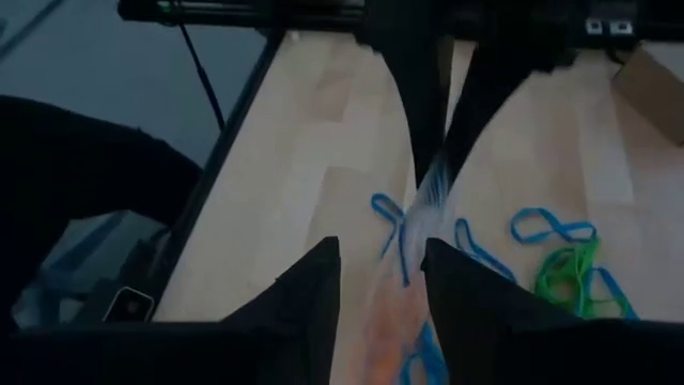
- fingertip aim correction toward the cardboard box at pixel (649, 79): Right by 30.7cm, then up by 4.1cm
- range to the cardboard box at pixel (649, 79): 35.9cm
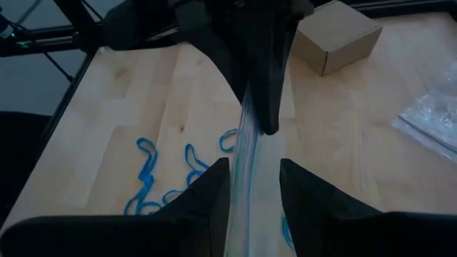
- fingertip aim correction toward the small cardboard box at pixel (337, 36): Right by 15.6cm, then up by 6.6cm
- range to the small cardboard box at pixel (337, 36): 36.1cm
